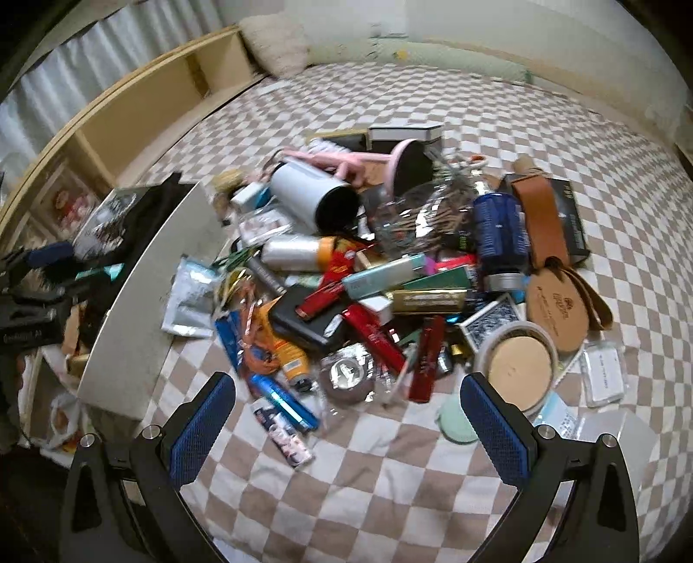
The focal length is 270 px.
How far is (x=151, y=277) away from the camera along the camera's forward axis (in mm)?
243

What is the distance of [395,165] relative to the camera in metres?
0.231

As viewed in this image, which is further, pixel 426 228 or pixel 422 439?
pixel 426 228

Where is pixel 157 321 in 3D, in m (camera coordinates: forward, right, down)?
(0.263, -0.231, 0.027)

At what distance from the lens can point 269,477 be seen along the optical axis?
0.666ft

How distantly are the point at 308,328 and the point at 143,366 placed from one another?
0.707ft

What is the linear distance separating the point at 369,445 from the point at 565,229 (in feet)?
1.002

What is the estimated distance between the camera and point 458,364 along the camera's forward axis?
0.241 meters

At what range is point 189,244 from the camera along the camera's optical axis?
295 millimetres

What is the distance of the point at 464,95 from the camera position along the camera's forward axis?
20.85 inches

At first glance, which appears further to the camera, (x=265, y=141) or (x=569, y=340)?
(x=265, y=141)

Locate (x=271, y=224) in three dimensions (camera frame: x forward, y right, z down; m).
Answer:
(0.340, -0.103, -0.100)

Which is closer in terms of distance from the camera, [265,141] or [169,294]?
[169,294]

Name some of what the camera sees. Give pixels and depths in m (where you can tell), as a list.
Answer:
- blue bottle [497,229]: 0.203 m
- round white lid [519,368]: 0.189 m
- black case [302,325]: 0.249 m
- white tumbler [312,195]: 0.279 m
- pillow [277,39]

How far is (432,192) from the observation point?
0.849 feet

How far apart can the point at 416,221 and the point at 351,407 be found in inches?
7.55

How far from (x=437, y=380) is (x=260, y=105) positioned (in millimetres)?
839

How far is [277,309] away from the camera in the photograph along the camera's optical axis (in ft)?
0.852
